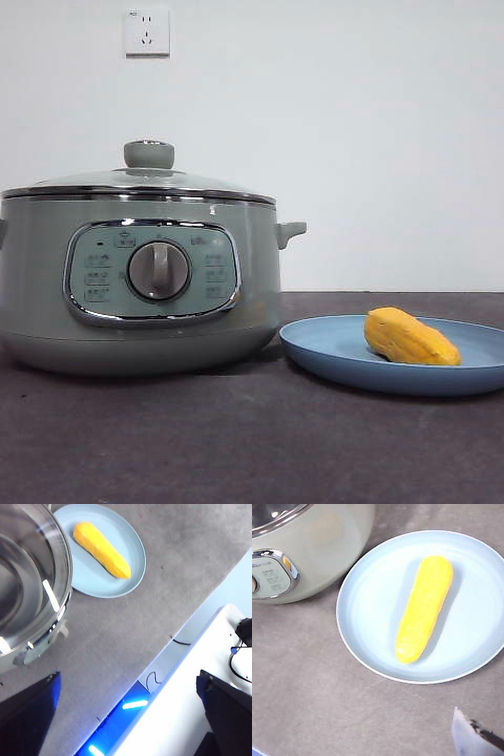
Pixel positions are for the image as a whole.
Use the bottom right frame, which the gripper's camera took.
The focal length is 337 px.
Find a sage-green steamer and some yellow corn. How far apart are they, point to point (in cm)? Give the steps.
Sage-green steamer: pixel (319, 533), depth ≈ 36.1 cm
Yellow corn: pixel (424, 607), depth ≈ 36.3 cm
Gap in the image plane ≈ 13.7 cm
Depth gap = 36.3 − 36.1 = 0.2 cm
Distance = √(gap in the image plane² + depth gap²) = √(13.7² + 0.2²) = 13.7 cm
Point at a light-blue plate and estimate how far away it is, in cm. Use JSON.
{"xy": [362, 608], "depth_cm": 42.0}
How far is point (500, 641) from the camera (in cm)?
35.1
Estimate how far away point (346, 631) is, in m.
0.402
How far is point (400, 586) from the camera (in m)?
0.421
